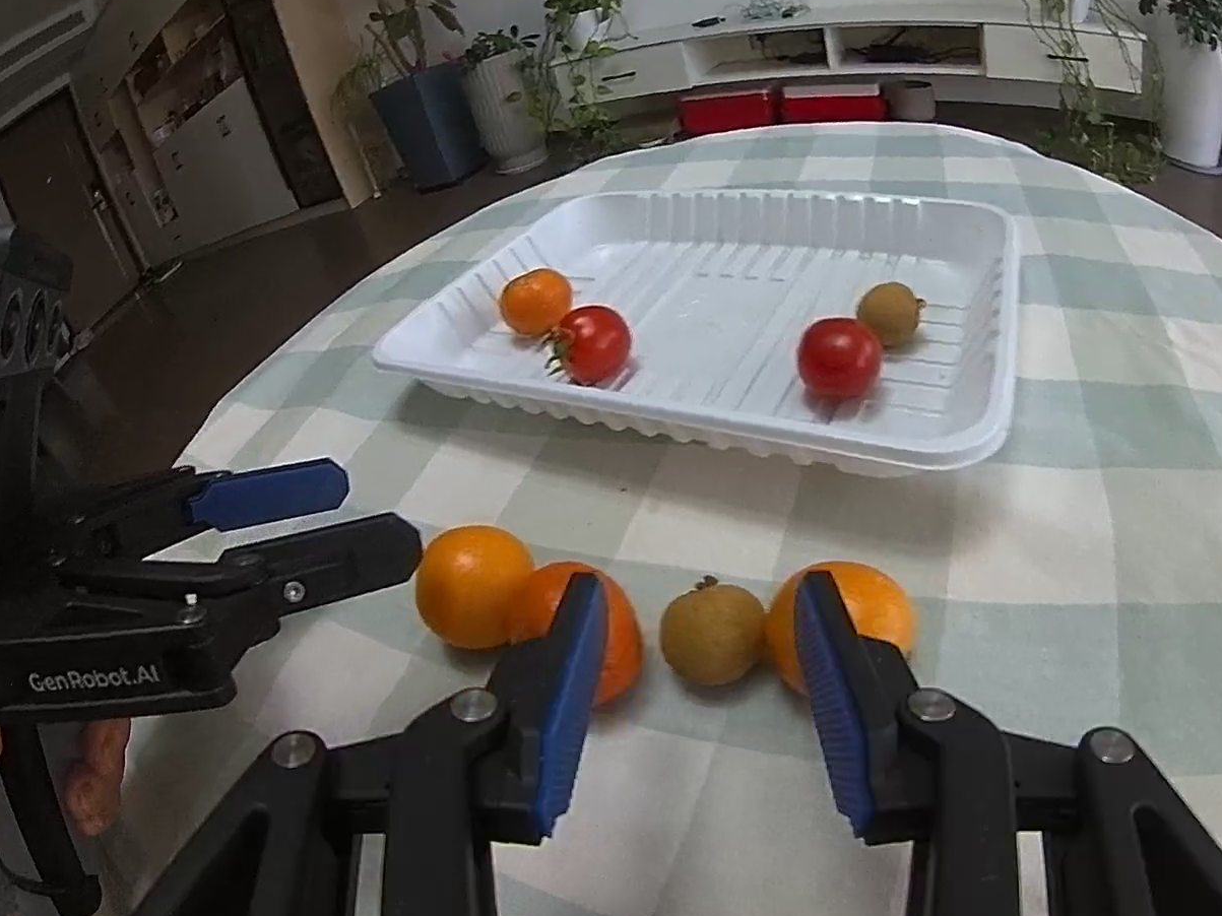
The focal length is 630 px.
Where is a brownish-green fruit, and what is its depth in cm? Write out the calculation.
Pixel: (715, 623)
Edges: (663, 615), (760, 651)
Span in pixels = √((760 − 663)² + (651 − 615)²) = 103 px
Physical span ≈ 2.5 cm
Distance from the camera = focal length × physical span / span in pixels = 630 × 2.5 / 103 = 15.3 cm
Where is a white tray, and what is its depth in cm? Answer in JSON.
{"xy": [715, 278], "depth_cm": 32.8}
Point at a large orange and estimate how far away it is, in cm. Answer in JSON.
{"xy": [879, 608], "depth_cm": 13.2}
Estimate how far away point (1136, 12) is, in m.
1.31
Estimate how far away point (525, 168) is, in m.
2.25
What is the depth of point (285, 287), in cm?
204.5
